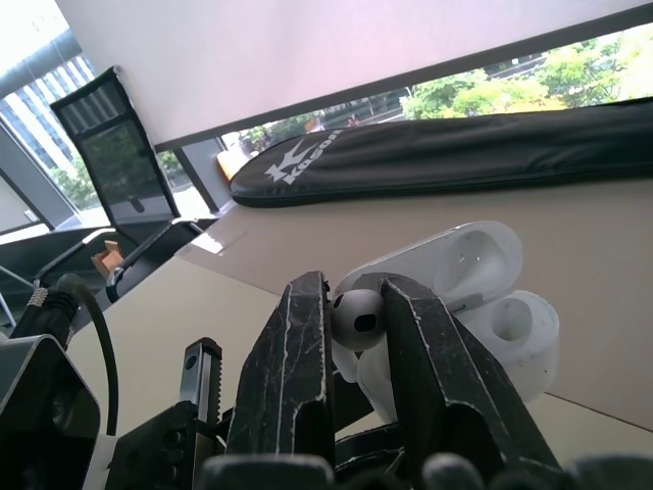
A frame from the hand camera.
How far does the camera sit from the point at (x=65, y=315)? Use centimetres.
13.1 cm.
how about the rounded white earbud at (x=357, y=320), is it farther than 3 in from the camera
Yes.
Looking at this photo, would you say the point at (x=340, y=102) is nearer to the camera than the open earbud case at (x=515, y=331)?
No.
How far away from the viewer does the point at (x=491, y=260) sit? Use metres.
0.111 m.
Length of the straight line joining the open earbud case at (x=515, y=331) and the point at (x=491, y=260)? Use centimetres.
2.3 cm.
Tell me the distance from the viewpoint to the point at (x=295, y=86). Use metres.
0.947 m.
